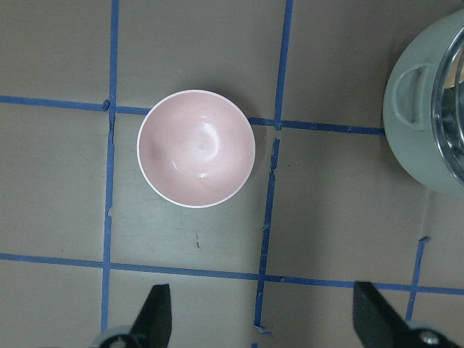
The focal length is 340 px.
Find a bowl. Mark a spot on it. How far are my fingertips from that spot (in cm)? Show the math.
Where the fingertips would meet: at (259, 295), depth ~ 16.0 cm
Bowl: at (196, 141), depth ~ 48.1 cm
Forward = object depth - fingertip depth = 48.1 - 16.0 = 32.1 cm
Right of the fingertips ~ -6.8 cm
Down from the fingertips ~ -10.5 cm
Distance = sqrt(forward**2 + right**2 + down**2) = sqrt(32.1**2 + (-6.8)**2 + (-10.5)**2) = 34.5 cm
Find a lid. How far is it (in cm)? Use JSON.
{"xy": [448, 85], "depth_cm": 38.2}
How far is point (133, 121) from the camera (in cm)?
48.4
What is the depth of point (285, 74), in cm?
47.5
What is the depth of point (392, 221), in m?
0.508
